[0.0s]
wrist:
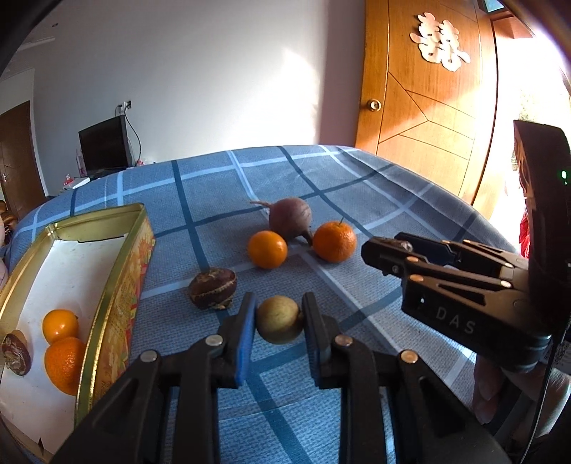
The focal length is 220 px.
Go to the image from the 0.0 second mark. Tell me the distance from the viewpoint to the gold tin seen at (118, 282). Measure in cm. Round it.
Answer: 14 centimetres
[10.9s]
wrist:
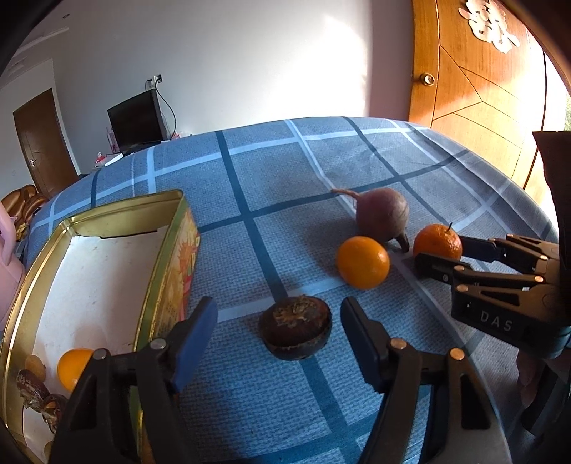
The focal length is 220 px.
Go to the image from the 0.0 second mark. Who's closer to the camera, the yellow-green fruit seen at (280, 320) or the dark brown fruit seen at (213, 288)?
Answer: The yellow-green fruit
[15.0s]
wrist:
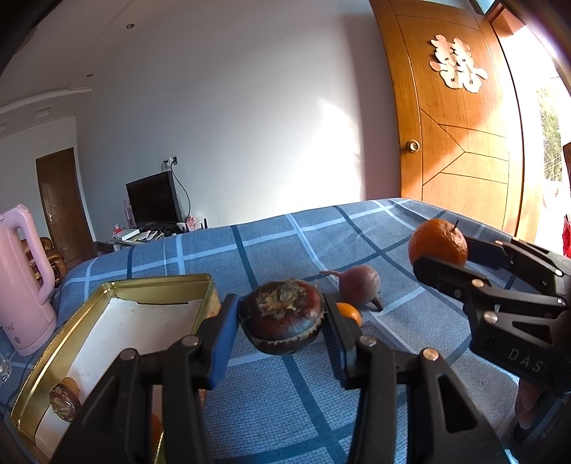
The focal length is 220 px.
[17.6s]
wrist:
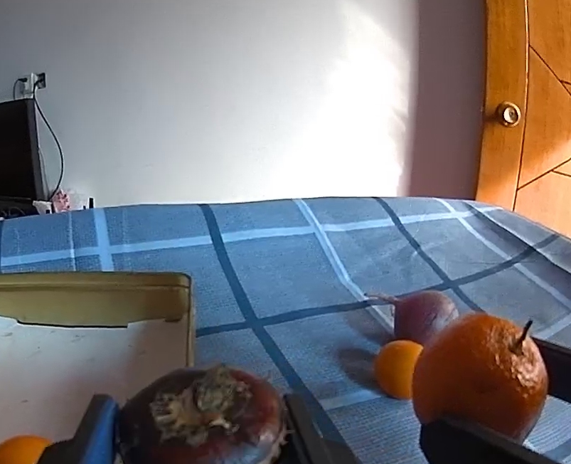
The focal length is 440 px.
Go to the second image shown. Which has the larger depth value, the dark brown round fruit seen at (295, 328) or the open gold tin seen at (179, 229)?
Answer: The open gold tin
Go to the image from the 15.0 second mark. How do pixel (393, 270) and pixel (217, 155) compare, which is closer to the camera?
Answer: Pixel (393, 270)
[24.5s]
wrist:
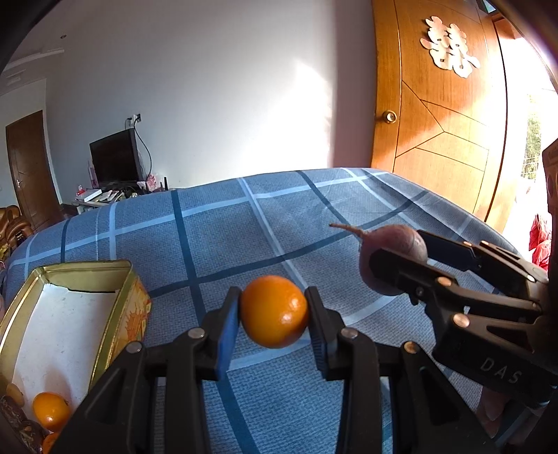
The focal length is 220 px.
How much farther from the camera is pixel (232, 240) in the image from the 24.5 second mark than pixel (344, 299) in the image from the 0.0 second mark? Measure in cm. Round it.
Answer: 7 centimetres
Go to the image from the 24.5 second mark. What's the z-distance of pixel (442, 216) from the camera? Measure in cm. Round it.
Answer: 26 centimetres
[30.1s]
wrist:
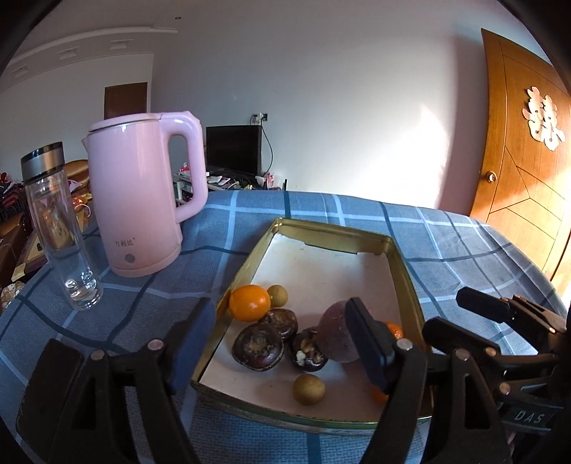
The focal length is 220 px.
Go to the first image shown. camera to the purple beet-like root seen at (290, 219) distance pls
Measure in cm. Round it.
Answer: 24 centimetres
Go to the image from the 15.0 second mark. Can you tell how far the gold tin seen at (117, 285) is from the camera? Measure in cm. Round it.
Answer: 26 centimetres
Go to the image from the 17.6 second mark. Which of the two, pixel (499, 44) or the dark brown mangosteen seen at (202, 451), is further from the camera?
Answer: Pixel (499, 44)
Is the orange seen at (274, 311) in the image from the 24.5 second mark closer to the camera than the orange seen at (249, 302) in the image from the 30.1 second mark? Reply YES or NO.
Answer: YES
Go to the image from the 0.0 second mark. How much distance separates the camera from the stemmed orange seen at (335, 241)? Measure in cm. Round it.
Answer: 21 centimetres
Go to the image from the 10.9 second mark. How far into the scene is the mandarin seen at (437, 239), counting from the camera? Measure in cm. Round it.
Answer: 14 centimetres
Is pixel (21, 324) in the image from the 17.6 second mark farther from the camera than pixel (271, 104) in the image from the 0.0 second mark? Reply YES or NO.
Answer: NO
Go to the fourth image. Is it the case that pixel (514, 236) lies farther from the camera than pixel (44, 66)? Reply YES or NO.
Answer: NO
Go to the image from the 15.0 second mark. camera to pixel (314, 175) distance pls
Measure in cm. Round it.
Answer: 124 centimetres
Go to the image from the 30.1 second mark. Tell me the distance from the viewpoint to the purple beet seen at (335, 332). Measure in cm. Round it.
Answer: 15 centimetres
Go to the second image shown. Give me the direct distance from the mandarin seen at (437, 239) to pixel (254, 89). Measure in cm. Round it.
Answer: 130 centimetres
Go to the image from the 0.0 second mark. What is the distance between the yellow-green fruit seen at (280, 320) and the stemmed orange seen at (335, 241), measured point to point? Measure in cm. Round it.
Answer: 13 centimetres
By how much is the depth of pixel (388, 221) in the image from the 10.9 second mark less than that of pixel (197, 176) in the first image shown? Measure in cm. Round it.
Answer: 17 centimetres
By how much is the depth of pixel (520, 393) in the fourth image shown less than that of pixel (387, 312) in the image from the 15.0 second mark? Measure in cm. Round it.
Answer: 12 centimetres
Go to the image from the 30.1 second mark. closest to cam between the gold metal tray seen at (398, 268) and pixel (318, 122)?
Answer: The gold metal tray seen at (398, 268)
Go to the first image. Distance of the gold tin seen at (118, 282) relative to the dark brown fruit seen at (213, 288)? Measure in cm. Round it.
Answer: 8 centimetres
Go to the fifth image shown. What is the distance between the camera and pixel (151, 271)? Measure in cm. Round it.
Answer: 22 centimetres
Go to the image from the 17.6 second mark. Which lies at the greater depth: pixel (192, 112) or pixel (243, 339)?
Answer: Pixel (192, 112)
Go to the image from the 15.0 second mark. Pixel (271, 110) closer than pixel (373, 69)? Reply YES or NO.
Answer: NO
